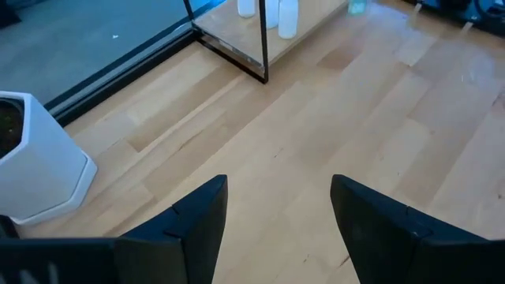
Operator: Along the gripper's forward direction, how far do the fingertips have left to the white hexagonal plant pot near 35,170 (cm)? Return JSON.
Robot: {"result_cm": 16.9}
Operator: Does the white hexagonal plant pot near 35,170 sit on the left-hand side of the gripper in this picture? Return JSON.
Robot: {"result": true}
